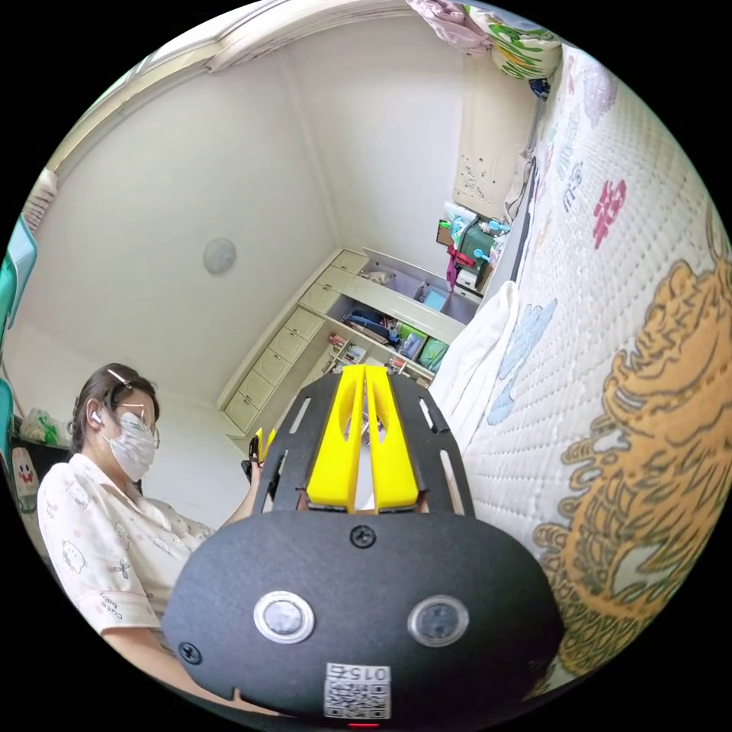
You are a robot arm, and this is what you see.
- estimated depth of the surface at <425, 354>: 352.9 centimetres
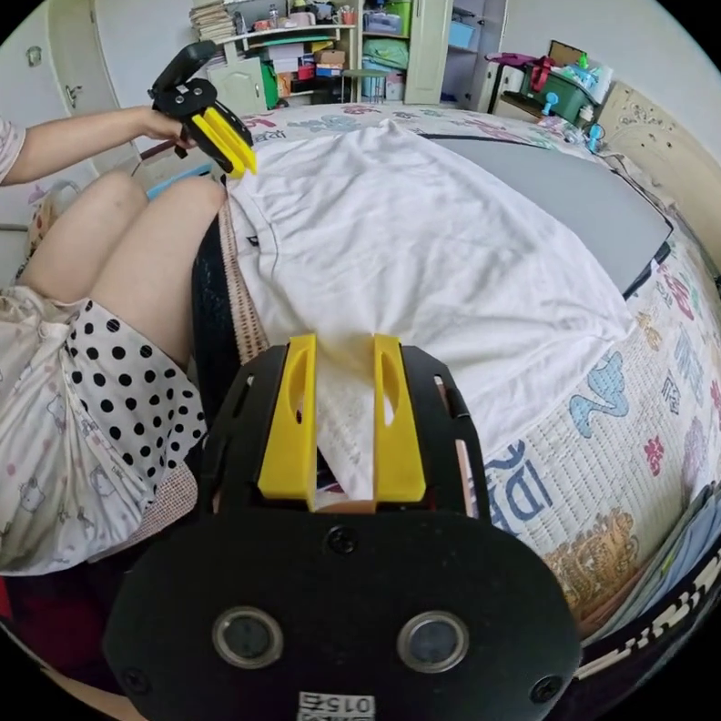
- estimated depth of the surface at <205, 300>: 27.6 centimetres
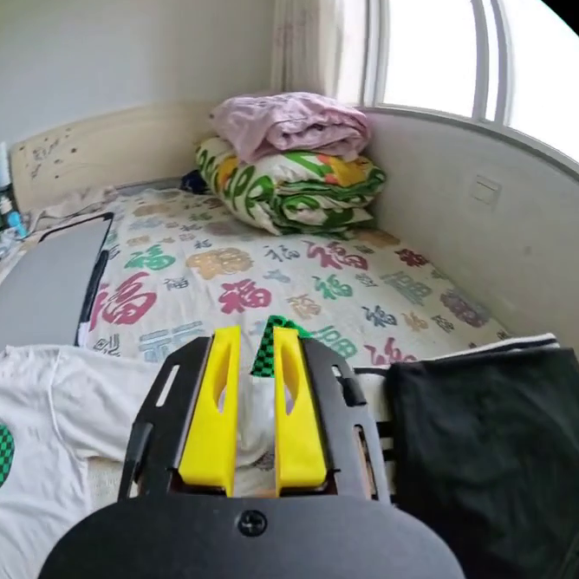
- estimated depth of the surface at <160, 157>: 186.2 centimetres
